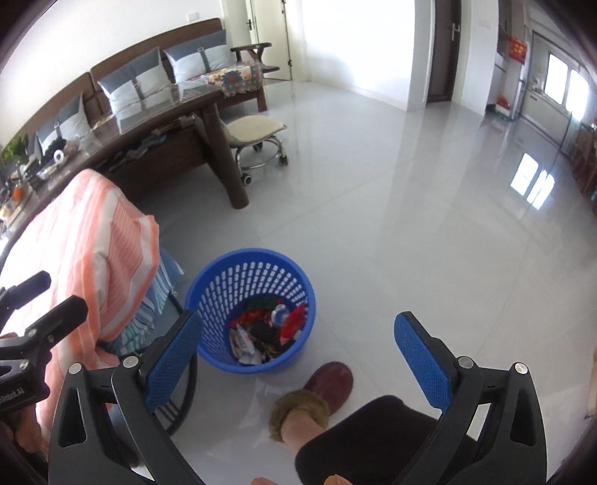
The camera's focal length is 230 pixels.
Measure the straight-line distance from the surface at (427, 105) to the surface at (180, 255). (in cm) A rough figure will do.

I get 245 cm.

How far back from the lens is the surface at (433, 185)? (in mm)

Estimated at 940 mm.

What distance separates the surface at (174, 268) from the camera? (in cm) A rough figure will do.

Close to 62 cm.

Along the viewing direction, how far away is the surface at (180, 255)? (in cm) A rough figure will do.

The depth is 78 cm.

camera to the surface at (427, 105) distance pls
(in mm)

The depth is 1711 mm.

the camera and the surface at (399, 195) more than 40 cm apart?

yes

